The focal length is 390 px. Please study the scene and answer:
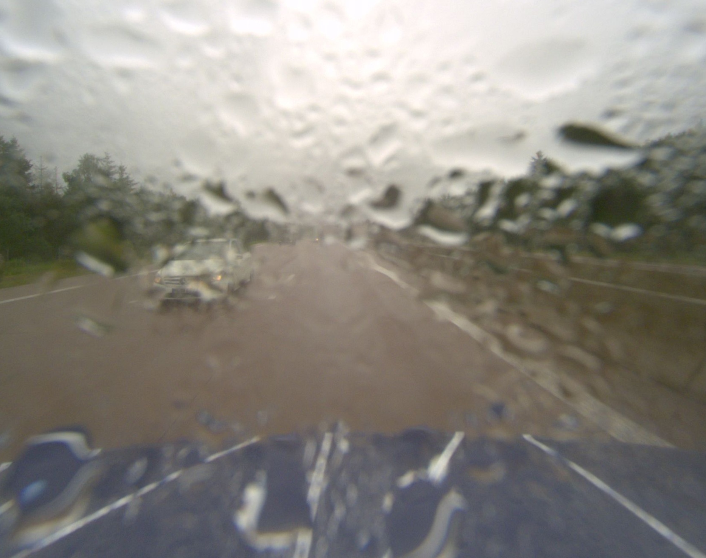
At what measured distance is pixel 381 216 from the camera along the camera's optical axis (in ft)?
12.4

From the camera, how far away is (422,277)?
13.3 m

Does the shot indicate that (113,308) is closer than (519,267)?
Yes

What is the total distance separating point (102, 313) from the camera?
8.78 m

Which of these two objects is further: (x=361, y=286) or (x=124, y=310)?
(x=361, y=286)

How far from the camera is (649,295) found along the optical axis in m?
7.10

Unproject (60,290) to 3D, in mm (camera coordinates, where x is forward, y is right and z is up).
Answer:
(13084, -10394, -396)

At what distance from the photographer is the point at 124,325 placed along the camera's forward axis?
7511 millimetres

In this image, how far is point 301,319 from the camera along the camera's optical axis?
779 cm

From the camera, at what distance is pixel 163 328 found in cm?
724

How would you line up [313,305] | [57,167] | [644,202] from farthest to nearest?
[644,202], [57,167], [313,305]

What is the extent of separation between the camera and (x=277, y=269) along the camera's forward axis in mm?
19010

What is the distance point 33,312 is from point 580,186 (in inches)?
3076

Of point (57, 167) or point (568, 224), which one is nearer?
point (57, 167)

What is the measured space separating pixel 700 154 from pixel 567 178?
92.3 ft

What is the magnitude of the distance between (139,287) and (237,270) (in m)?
5.65

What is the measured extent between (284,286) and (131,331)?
5.95 meters

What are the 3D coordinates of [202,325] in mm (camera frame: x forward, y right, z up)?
(7275, -2908, -865)

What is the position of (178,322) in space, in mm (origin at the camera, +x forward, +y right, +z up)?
(7724, -3570, -864)

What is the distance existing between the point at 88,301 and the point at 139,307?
2.60m

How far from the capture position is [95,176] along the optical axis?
3926cm

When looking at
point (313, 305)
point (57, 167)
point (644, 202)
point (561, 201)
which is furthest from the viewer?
point (561, 201)

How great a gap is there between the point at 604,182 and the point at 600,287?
66938mm
